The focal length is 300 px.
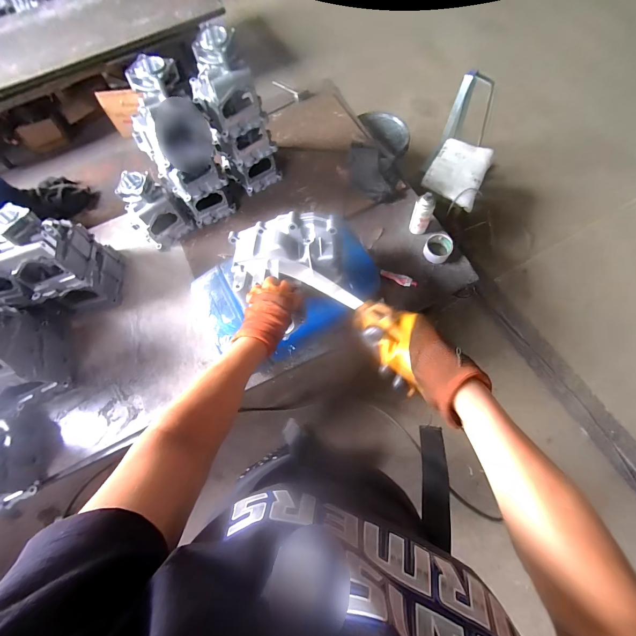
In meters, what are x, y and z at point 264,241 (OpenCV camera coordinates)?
(-0.108, -0.155, 0.616)

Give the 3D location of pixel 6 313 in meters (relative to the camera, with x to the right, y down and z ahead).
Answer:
(-0.829, -0.011, 0.807)

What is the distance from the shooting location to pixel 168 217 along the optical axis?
1082 mm

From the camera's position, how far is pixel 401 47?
1.83 meters

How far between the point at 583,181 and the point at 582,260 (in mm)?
394

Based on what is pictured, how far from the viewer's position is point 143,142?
2.834 feet

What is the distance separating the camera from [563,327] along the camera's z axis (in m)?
1.68

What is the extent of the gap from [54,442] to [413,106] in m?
2.39

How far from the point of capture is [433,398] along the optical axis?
0.991 feet

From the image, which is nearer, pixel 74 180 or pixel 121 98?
pixel 74 180

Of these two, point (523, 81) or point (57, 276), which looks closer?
point (57, 276)

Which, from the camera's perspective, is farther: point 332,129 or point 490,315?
point 490,315

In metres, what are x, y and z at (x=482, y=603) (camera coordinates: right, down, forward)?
(0.102, 0.177, 0.188)

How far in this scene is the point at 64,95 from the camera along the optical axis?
172.9 centimetres

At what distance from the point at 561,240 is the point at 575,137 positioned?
532mm

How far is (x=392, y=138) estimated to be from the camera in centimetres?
138.0

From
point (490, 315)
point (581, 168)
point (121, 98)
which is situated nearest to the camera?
point (490, 315)

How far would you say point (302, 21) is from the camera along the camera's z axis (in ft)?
6.62

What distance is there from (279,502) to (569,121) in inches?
89.28

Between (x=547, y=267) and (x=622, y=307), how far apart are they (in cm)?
37.6

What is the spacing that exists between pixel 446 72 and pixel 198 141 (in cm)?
172.5

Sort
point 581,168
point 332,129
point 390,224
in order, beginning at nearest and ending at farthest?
point 390,224, point 332,129, point 581,168

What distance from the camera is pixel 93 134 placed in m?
1.99
